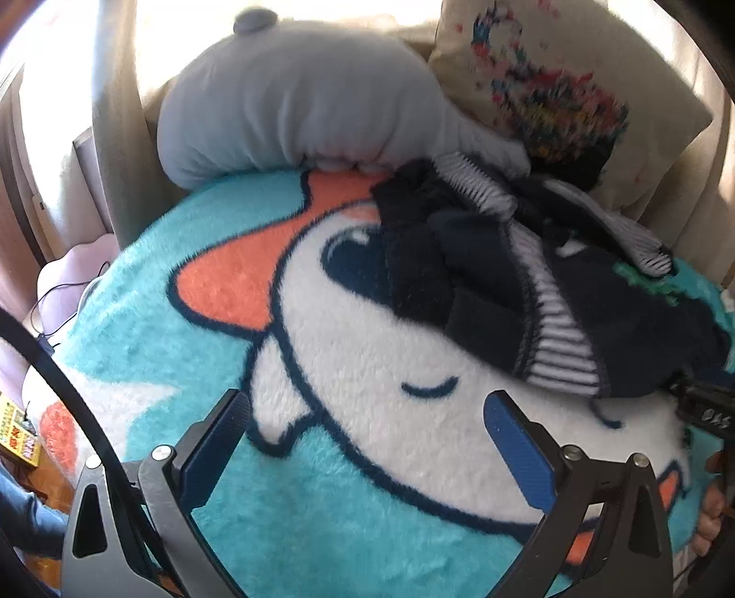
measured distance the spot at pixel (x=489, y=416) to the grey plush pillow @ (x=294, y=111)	28 cm
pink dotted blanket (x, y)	not in this picture
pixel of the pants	(x=528, y=295)
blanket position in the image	(x=184, y=350)
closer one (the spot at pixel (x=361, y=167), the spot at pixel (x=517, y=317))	the spot at pixel (x=517, y=317)
